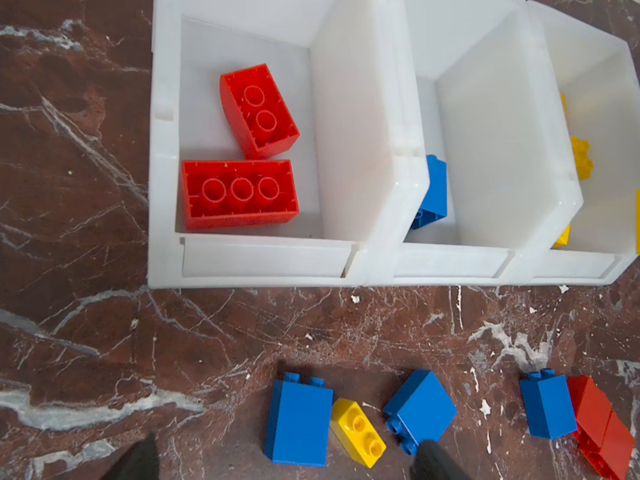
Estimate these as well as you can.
Determine whether one of the loose bricks is narrower than 67 millimetres.
yes
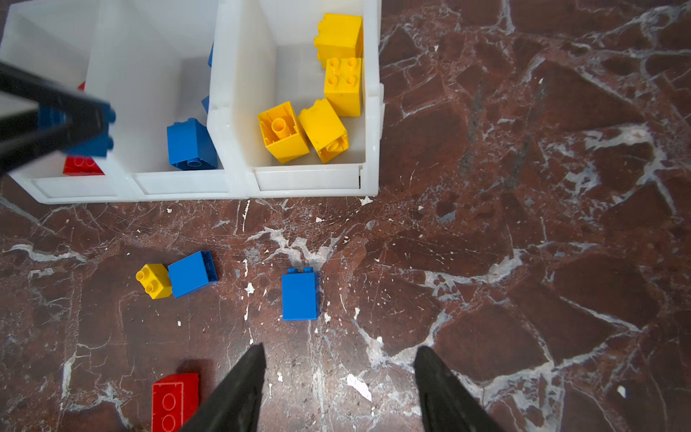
Determine whether the loose blue lego is narrower than 50 millimetres.
yes
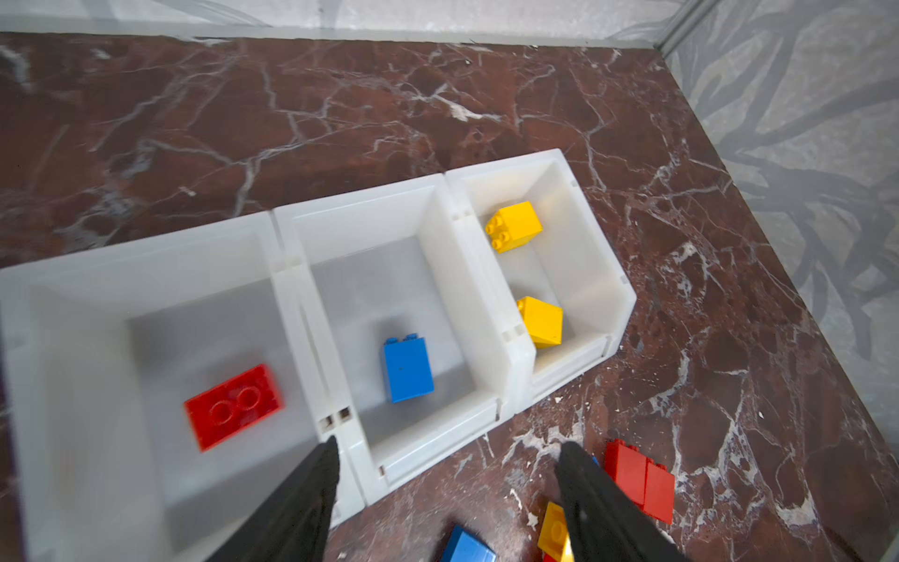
Determine whether the red lego at pixel (233, 406) is narrower than 20 millimetres.
no
